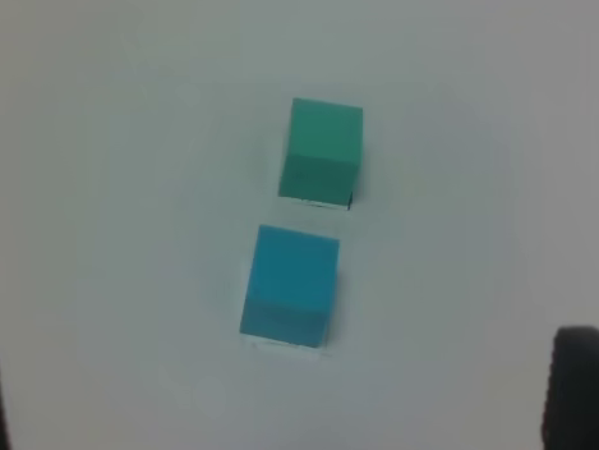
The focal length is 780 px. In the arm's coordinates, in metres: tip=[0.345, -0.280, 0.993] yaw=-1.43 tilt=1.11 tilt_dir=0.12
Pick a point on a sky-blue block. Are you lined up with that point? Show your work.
Sky-blue block: pixel (291, 281)
Spot straight below the gripper: below the image
Offset right in the image ≈ 0.038 m
Offset up in the image ≈ 0.142 m
Image right, in the arm's axes = (cos(yaw), sin(yaw)) = (cos(-1.43), sin(-1.43)) = (0.140, -0.990)
Image up, in the arm's axes = (-sin(yaw), cos(yaw)) = (0.990, 0.140)
Move = offset right · image right + offset up · image up = 0.038 · (0.140, -0.990) + 0.142 · (0.990, 0.140) = (0.146, -0.018) m
New position = tip + move = (0.345, -0.280) + (0.146, -0.018) = (0.491, -0.298) m
Distance to move = √(0.146² + (-0.018)²) = 0.147 m
Lined up (within 0.02 m)? 0.147 ≥ 0.02, so no
